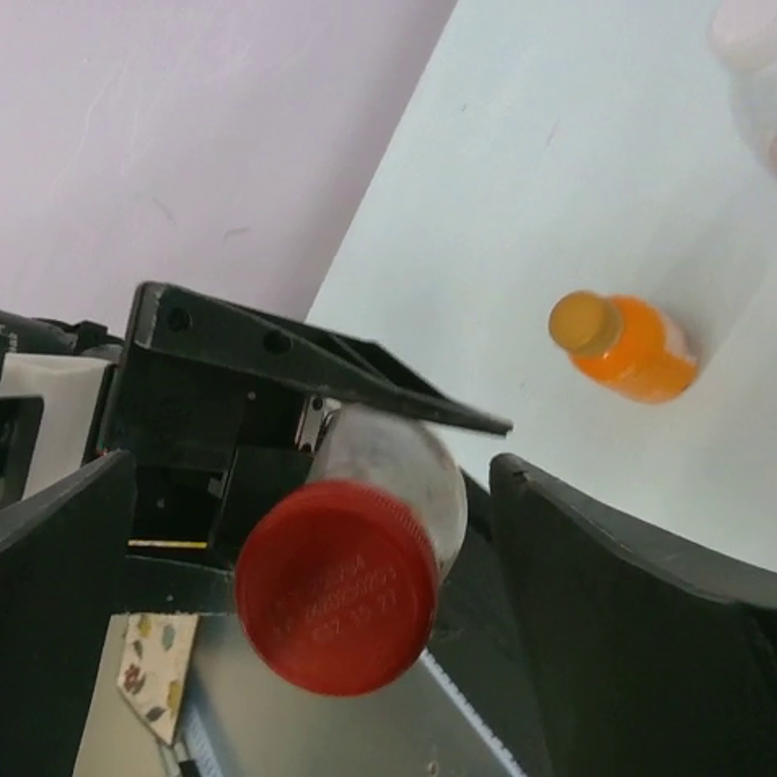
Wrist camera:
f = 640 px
Would the bottle at (x=618, y=338) be on the right or left hand side of a person looking over the camera's shoulder? -> Right.
To push the red cap at (x=334, y=569) toward the bottle at (x=618, y=338), should I put my hand on the right or left side of the red cap at (x=334, y=569), as seen from the camera? -> Left.
Suppose the red cap at (x=334, y=569) stays put and the white cap at (x=755, y=28) gets nudged toward it. Seen from the camera, does the white cap at (x=755, y=28) slide left or right? -> Left.
To slide the white cap at (x=755, y=28) toward the centre of the photo, which side of it should I push, right or left? -> Right.
